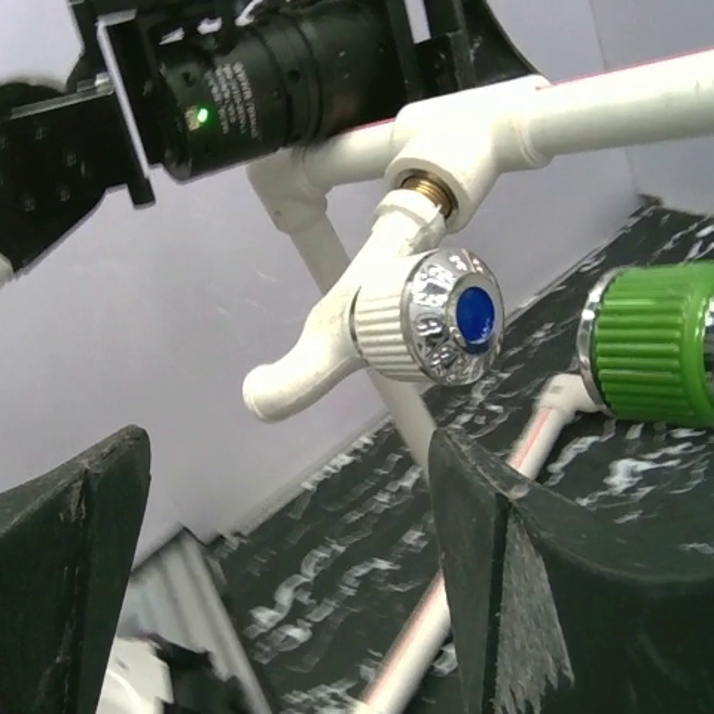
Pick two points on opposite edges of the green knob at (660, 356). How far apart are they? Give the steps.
Real size ≈ 3.4 cm
Edges: (659, 419), (663, 266)
Size in pixels = √((663 - 659)² + (419 - 266)²) = 153 px
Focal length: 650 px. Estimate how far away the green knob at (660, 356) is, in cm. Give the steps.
Distance = focal length × real size / size in pixels = 650 × 3.4 / 153 = 14.4 cm
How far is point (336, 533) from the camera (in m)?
0.66
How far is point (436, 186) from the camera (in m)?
0.23
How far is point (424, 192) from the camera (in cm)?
23.5
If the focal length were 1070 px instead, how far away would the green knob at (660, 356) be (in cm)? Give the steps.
Distance = focal length × real size / size in pixels = 1070 × 3.4 / 153 = 23.8 cm
